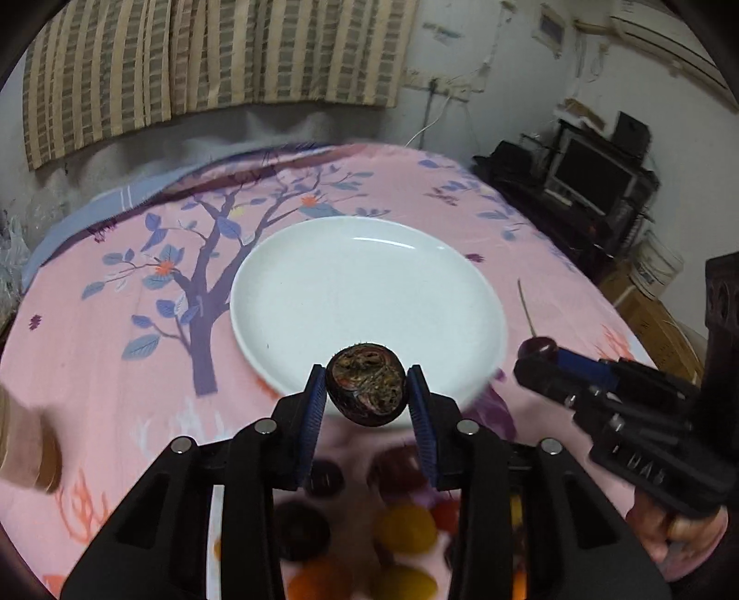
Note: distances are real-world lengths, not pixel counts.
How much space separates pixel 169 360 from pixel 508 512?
0.838 feet

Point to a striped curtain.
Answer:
(208,56)

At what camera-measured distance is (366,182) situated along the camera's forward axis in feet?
1.645

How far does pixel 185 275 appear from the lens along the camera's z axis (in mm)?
269

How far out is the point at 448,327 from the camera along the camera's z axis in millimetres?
276

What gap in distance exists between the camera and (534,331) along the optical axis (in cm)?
29.0

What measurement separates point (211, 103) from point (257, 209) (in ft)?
2.030

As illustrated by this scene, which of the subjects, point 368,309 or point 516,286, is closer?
point 368,309

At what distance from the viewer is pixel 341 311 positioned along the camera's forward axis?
268 millimetres

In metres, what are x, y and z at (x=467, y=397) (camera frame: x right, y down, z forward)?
(0.073, 0.067, 0.187)

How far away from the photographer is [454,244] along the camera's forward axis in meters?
0.389

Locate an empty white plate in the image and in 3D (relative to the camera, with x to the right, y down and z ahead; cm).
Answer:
[365, 296], at (0.0, -0.8, 28.8)

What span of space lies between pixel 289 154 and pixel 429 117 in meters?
0.844

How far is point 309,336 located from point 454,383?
12.9 cm

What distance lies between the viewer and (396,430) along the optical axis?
0.635 feet

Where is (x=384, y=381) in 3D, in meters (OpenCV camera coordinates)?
(0.008, 0.031, 0.111)

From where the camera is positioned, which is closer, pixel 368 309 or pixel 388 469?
pixel 388 469

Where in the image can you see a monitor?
(596, 176)

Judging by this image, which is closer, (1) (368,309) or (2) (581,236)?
(1) (368,309)

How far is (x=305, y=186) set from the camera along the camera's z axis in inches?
17.25
